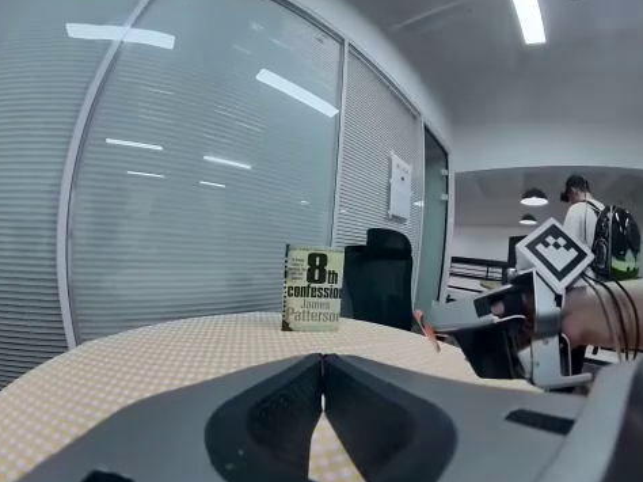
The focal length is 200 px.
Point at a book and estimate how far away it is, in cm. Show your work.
Location: (314, 269)
Opposite edges: (283, 287), (340, 290)
Apparent span = sqrt((340 - 283)**2 + (290 - 287)**2) = 57 px
Actual span ~ 16.3 cm
Distance from the camera = focal length * actual span / apparent span = 200 * 16.3 / 57 = 57.2 cm
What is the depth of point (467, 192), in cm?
272.0
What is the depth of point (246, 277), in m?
0.779
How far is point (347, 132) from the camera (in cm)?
105.2
